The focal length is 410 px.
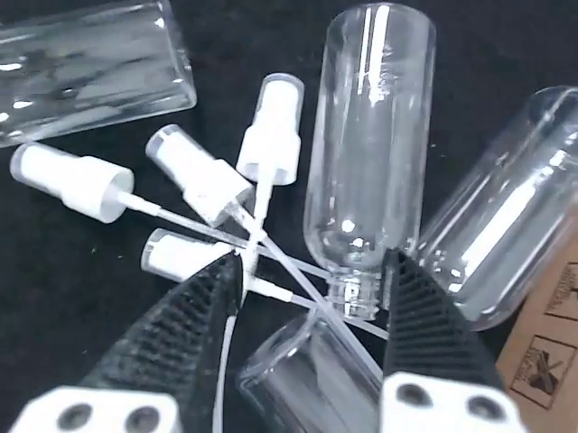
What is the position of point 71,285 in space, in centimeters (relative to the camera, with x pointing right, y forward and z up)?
(-9.5, 18.4, -3.3)

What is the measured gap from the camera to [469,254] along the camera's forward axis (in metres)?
0.166

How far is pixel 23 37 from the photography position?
187 mm

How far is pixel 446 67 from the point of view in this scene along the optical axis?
194 mm

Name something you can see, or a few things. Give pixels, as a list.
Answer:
- clear uncapped bottle (366,152)

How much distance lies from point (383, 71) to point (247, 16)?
0.083 metres

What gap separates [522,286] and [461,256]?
0.087ft

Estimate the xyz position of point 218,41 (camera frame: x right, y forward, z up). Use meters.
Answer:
(-0.032, 0.199, 0.083)

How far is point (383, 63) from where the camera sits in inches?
6.03

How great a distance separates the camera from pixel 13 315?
180 millimetres

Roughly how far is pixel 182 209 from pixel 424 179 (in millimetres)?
113

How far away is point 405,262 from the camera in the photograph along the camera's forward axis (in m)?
0.125

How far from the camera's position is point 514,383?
0.161 metres

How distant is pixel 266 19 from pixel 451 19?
8.8 cm

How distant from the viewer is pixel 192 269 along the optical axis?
0.565 ft
